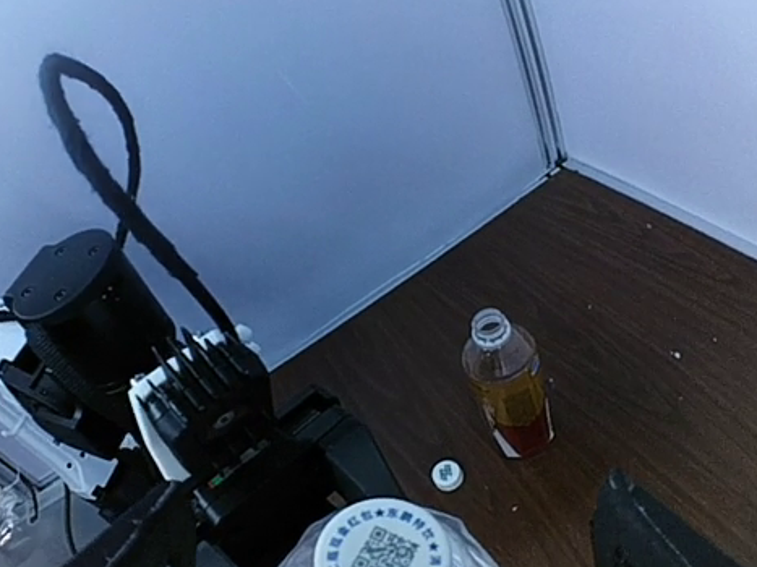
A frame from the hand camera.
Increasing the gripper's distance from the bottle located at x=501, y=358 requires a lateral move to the left.
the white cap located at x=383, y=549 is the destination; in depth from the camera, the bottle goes closer
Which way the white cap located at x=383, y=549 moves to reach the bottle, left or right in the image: right.
